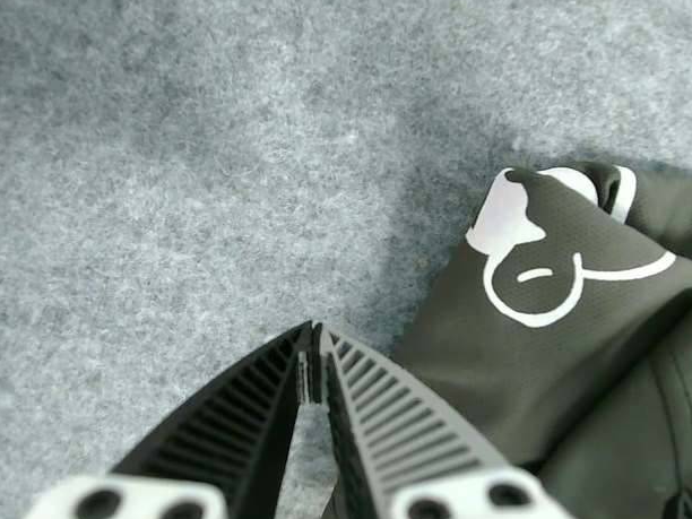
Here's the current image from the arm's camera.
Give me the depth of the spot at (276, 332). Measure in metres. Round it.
approximately 0.19 m

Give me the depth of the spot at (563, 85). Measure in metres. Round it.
approximately 0.17 m

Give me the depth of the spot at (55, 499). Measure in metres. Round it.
approximately 0.07 m

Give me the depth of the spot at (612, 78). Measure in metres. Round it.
approximately 0.17 m

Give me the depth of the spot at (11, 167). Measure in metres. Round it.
approximately 0.17 m

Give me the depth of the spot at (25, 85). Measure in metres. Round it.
approximately 0.16 m

